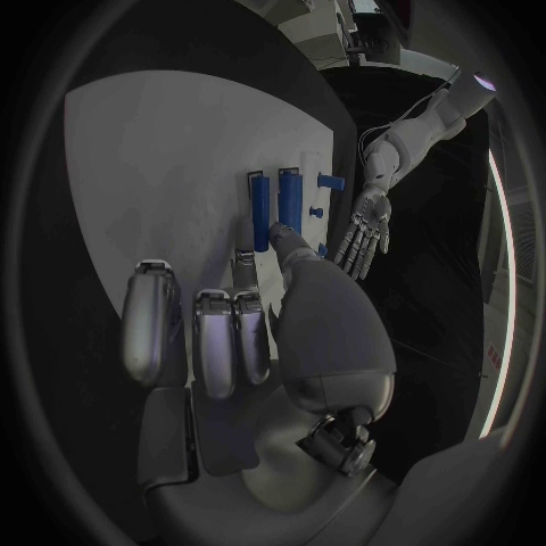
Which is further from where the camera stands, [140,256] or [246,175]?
[246,175]

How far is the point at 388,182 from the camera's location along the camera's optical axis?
11.88 inches

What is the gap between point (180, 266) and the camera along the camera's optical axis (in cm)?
10.0

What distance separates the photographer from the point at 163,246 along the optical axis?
86 millimetres

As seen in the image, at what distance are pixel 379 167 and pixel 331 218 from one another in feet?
0.566

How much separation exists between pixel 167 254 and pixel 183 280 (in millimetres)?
21

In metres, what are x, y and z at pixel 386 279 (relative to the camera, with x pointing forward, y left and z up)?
(0.605, -0.554, -0.026)

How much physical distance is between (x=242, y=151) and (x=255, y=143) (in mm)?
18

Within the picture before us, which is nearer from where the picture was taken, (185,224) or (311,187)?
(185,224)

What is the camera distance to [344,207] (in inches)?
18.34

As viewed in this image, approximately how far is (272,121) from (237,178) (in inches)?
2.82

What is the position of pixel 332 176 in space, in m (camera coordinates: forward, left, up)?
(0.217, -0.102, 0.124)

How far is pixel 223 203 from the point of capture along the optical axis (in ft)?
0.383

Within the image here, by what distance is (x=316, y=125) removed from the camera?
0.206 m

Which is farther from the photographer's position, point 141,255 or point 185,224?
point 185,224

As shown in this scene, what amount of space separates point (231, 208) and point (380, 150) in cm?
42.6

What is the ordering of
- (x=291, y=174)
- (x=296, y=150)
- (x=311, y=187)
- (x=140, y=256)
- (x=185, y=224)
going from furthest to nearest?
(x=311, y=187) > (x=296, y=150) > (x=291, y=174) > (x=185, y=224) > (x=140, y=256)

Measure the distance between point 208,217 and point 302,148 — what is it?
0.522 feet

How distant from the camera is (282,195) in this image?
14.4cm

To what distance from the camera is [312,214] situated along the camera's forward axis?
0.236 metres

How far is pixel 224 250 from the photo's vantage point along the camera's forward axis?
0.428ft

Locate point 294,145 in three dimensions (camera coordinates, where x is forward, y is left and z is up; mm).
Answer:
(170, -31, 131)

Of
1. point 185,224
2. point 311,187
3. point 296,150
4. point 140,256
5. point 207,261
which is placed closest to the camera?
point 140,256
